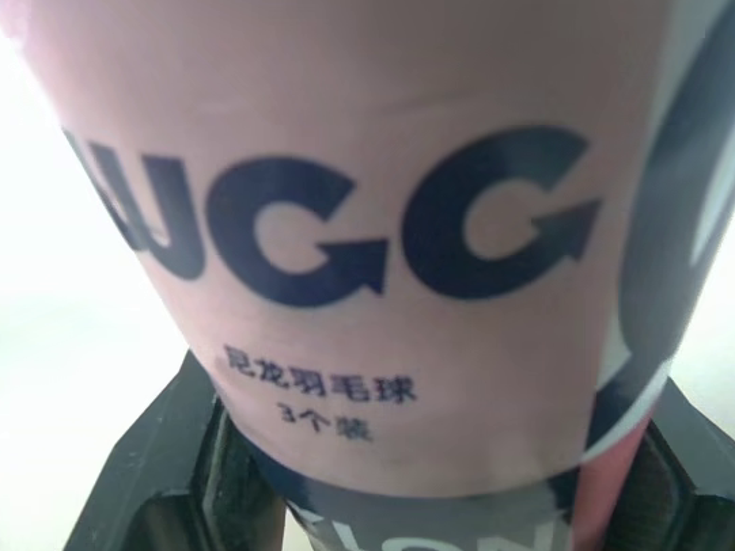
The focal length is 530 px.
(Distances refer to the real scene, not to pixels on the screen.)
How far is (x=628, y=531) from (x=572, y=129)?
52mm

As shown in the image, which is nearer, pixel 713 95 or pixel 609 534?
pixel 713 95

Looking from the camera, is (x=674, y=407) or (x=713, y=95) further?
(x=674, y=407)

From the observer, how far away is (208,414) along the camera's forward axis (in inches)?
2.53

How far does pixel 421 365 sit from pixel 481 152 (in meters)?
0.022

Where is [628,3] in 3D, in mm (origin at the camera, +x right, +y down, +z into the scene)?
(17, -18, 35)

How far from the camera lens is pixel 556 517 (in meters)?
0.059

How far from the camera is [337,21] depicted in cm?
3.5

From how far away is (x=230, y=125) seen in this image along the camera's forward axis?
0.131 feet

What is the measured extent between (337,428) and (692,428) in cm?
4.3

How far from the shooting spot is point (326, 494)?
0.060 metres

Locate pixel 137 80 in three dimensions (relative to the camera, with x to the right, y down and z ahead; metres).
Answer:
(-0.017, -0.015, 0.040)

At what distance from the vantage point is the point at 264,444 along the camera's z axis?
6.0 centimetres

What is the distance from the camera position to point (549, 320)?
0.164 ft

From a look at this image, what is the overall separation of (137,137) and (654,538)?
6.9 centimetres

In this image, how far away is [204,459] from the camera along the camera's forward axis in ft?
0.197

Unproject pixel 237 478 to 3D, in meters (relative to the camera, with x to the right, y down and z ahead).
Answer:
(-0.016, 0.024, 0.063)

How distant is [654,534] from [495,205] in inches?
1.83

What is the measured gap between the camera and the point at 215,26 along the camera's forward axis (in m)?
0.036

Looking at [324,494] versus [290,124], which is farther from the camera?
[324,494]

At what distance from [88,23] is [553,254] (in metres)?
0.040
